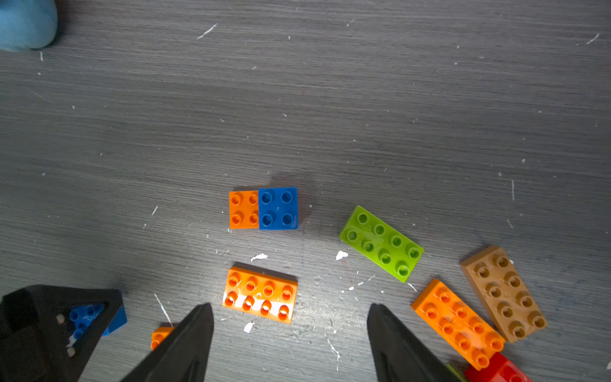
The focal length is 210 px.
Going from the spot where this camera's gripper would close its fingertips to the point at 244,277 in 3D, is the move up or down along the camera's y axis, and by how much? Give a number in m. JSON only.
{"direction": "down", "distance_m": 0.019}

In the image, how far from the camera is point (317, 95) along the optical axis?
0.20 metres

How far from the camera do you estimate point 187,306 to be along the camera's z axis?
0.20 meters

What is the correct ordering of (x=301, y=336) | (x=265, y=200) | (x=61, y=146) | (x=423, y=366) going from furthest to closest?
(x=61, y=146), (x=301, y=336), (x=265, y=200), (x=423, y=366)

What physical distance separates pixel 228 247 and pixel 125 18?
0.25m

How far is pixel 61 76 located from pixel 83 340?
248mm

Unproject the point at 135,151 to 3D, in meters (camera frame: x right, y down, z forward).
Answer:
(-0.163, -0.038, 0.216)

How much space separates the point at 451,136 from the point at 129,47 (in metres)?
0.32

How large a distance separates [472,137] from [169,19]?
1.006 ft

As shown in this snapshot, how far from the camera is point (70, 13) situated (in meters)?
0.23

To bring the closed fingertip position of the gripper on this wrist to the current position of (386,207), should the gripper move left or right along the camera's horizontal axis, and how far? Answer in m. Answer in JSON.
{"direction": "right", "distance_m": 0.078}

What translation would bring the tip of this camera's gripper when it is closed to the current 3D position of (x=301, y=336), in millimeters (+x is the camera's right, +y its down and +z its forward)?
(4, 70, 97)

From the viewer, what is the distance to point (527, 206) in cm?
17.6

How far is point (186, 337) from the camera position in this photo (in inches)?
2.79

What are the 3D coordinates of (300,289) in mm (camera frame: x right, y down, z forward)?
(3, 82, 194)

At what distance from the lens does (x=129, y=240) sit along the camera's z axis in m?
0.21

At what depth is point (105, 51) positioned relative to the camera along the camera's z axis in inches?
8.81

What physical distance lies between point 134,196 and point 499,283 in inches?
13.00

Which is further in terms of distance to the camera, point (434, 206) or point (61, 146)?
point (61, 146)

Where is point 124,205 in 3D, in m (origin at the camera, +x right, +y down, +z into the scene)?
(-0.173, 0.012, 0.215)

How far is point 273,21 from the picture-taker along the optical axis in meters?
0.21

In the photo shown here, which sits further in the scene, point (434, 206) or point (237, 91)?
point (237, 91)

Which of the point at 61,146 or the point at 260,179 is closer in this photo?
the point at 260,179

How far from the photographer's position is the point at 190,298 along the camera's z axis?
204 millimetres

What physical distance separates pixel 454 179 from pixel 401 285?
3.79 inches

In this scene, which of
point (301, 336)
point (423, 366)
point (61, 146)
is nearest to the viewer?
point (423, 366)

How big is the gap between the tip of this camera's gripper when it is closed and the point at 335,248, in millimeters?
102
